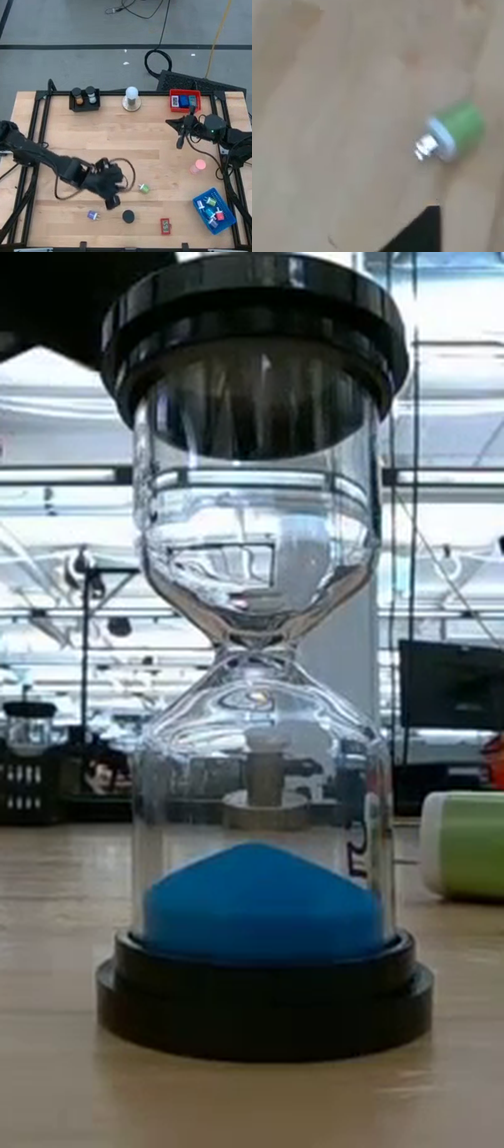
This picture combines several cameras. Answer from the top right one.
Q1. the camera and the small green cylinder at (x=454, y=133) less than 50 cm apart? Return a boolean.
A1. True

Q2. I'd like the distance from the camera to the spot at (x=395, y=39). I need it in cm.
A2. Approximately 31.7 cm

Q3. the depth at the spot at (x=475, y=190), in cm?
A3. Approximately 26.4 cm

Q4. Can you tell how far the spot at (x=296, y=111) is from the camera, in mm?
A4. Approximately 292 mm

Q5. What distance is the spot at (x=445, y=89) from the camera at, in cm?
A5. Approximately 29.8 cm

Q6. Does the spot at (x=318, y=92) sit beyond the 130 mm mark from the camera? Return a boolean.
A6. True

